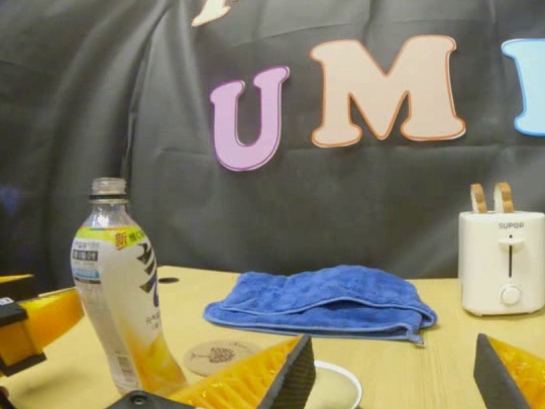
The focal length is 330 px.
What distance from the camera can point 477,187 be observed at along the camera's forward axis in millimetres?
457

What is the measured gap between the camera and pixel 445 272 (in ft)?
2.110

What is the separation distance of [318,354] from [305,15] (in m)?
1.002

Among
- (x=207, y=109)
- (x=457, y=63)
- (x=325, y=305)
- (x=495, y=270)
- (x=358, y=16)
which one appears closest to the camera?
(x=495, y=270)

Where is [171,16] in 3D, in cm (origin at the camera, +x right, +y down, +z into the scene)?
(-55.1, -88.8, 116.5)

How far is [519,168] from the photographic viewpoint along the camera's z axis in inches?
21.75

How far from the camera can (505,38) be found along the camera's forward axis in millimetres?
562

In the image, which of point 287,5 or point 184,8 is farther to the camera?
point 184,8

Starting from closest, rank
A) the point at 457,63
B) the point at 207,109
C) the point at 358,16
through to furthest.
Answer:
the point at 457,63 < the point at 358,16 < the point at 207,109

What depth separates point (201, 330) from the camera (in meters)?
0.435

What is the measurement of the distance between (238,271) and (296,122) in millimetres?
483

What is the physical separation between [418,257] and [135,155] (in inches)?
40.85

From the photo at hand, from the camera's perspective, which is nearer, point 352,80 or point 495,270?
point 495,270

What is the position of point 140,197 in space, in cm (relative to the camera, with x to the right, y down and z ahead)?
(-48.7, -3.0, 110.8)

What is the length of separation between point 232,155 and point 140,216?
1.492ft

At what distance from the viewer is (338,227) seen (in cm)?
77.1

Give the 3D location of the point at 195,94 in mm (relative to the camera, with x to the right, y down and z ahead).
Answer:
(-287, -400, 1017)

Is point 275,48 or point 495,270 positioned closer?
point 495,270

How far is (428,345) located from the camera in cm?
31.7

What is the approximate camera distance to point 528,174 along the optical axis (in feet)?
1.759

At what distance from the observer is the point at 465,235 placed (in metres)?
0.398

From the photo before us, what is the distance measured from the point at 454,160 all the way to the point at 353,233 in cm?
31.3

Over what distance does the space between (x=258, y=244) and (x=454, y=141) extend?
58.3 centimetres
